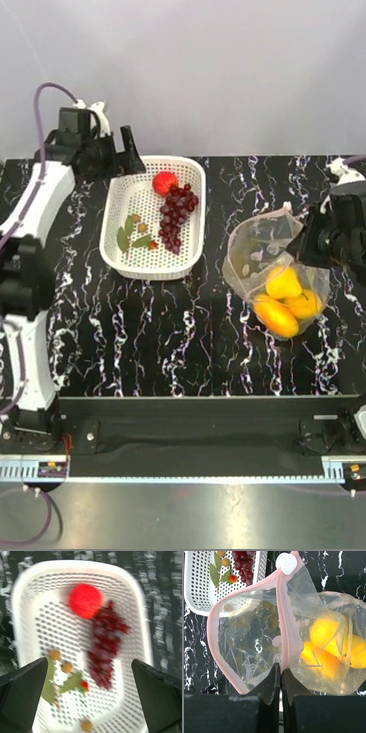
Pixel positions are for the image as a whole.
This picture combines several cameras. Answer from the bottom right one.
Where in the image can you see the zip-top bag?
(252, 639)

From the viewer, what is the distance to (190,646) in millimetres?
591

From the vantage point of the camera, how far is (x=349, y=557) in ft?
1.25

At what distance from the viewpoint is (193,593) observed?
495 mm

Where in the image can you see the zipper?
[284,614]

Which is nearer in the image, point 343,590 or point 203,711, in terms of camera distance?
point 203,711

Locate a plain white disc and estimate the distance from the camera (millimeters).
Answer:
(286, 562), 129 millimeters

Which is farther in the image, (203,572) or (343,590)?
(203,572)

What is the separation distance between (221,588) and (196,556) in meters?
0.11

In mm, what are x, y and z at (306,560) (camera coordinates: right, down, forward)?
(83, -214, 423)

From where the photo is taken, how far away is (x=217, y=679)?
0.54m

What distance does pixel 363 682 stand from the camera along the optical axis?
0.37 meters

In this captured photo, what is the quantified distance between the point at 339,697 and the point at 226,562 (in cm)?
55.8

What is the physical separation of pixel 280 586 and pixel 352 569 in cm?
33.2

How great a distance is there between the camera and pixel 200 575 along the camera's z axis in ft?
1.68

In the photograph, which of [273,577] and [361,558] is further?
[361,558]

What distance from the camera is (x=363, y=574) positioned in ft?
1.21

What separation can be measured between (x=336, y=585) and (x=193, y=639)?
50.1cm

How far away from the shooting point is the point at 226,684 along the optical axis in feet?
1.74

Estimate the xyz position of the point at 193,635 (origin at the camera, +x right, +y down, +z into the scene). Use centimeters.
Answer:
(-28.6, -2.2, 58.3)
